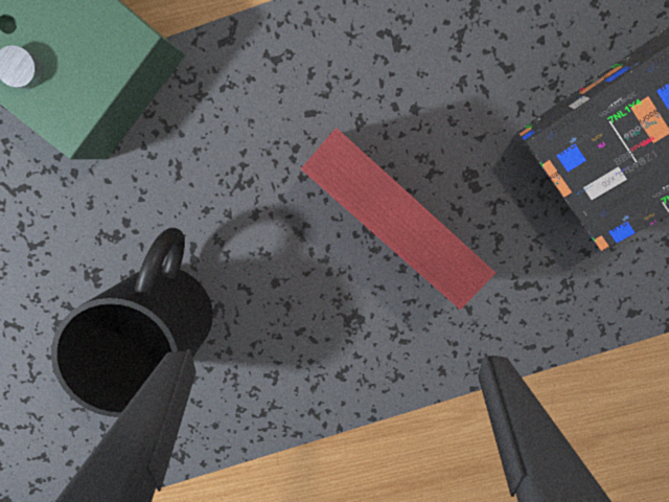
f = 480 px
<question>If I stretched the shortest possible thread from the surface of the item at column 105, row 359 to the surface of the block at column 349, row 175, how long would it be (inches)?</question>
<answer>3.3 in</answer>
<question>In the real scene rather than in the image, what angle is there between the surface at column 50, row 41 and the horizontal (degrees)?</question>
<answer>0 degrees</answer>
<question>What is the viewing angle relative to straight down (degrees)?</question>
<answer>11 degrees</answer>
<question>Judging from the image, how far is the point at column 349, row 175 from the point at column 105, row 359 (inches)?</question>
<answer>7.6 in</answer>
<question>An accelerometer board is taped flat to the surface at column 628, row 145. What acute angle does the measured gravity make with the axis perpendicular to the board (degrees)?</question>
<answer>18 degrees</answer>
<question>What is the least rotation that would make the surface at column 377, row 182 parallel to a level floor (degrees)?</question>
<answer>0 degrees</answer>
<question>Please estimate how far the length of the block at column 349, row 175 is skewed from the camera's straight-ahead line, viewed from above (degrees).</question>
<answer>44 degrees</answer>
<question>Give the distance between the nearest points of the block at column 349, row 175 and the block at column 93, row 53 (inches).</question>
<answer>4.1 in</answer>
